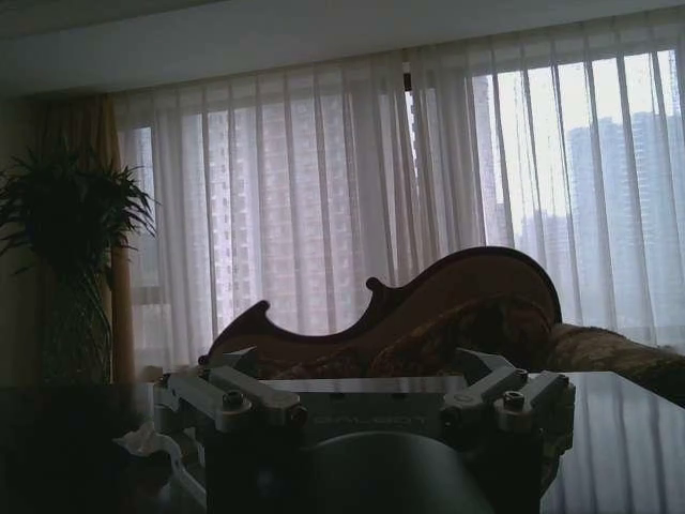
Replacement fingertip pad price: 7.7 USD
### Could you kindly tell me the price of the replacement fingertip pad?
7.7 USD

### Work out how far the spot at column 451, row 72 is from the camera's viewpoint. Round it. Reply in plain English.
Around 2.6 m.

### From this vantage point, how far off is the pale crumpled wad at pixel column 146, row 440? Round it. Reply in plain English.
Approximately 0.4 m.

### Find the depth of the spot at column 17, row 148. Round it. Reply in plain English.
Close to 2.7 m.

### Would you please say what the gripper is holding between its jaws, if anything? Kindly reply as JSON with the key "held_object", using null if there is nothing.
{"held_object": null}

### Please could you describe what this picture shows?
A robot gripper is seen in a dim room with a shiny dark table, a curved wooden-framed sofa, a tall leafy plant, and sheer curtains over windows looking out on high-rise buildings.

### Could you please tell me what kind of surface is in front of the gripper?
It is a dark, glossy tabletop that reflects the light from the windows.

